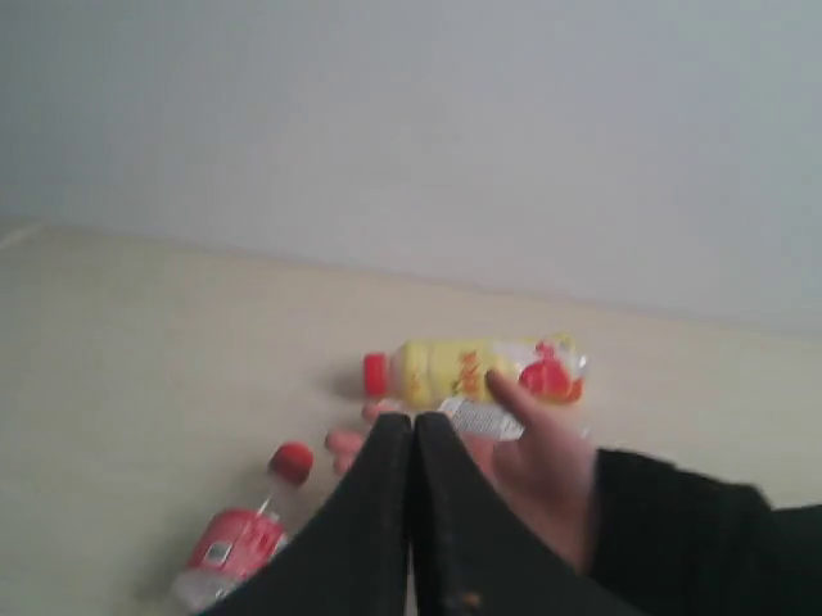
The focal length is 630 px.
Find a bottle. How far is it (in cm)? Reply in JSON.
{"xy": [427, 372], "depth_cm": 55.7}
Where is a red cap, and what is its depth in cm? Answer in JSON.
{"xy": [292, 461], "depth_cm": 48.4}
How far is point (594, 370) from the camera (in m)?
0.63
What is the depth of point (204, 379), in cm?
64.9
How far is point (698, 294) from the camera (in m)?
0.69
